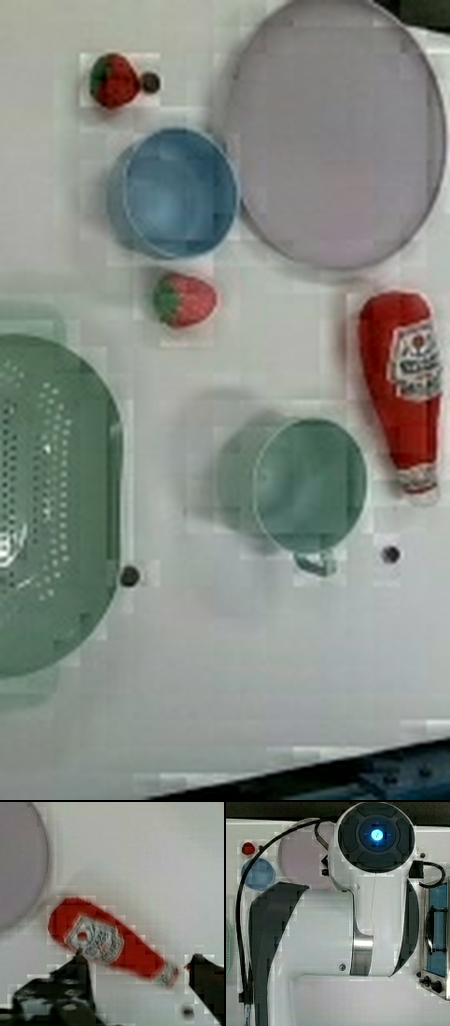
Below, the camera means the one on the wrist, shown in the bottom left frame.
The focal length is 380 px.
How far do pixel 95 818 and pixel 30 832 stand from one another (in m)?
0.098

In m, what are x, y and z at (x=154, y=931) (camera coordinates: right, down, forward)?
(0.061, 0.026, 0.570)

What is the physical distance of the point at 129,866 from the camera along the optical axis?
0.566 metres

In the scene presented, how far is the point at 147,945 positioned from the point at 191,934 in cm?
8.2

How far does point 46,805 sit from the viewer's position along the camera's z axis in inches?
21.53

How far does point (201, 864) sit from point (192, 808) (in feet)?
0.273

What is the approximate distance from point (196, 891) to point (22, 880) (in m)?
0.256

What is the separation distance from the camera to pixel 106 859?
56.1 centimetres

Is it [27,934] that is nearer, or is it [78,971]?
[78,971]

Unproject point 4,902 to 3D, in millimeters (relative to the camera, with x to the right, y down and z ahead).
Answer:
(-159, -17, 546)

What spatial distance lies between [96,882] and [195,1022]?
0.247 meters

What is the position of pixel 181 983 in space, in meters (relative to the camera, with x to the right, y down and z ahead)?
(0.099, 0.100, 0.570)

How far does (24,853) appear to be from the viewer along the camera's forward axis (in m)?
0.549

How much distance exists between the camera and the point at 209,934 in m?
0.577

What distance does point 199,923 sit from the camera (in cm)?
57.6

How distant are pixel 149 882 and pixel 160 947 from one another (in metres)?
0.097

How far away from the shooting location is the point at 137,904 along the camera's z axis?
22.31 inches

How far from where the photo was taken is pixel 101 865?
561 millimetres

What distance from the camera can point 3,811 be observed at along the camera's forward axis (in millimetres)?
539

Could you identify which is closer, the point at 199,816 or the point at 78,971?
the point at 78,971

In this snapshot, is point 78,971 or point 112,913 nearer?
point 78,971
